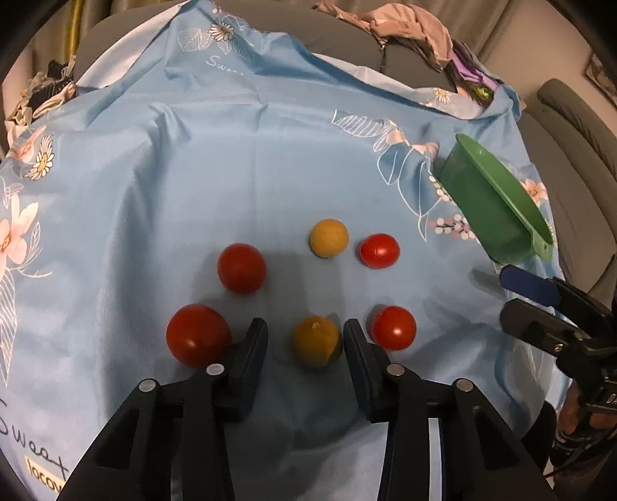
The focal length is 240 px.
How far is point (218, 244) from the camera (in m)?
0.14
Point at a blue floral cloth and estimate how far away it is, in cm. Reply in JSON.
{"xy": [231, 173], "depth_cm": 18.3}
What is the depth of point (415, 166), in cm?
23.1
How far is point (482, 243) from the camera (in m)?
0.22
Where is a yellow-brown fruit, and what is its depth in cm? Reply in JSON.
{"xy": [316, 340], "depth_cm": 11.0}
